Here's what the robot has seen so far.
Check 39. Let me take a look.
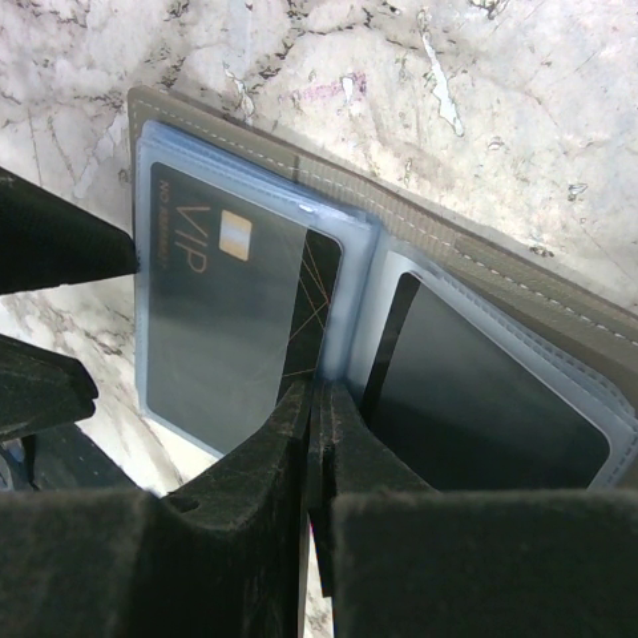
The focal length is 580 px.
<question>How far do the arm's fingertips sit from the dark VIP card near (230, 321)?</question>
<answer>3.0 centimetres</answer>
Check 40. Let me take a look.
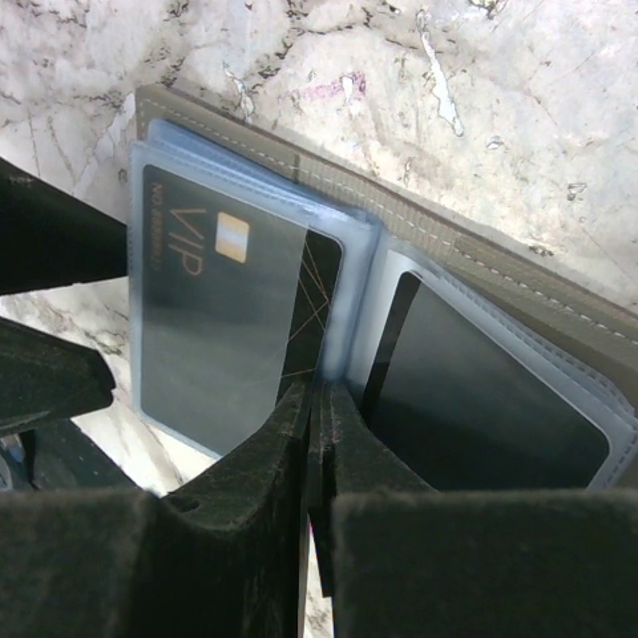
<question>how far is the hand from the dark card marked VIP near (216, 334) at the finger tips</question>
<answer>3.1 centimetres</answer>
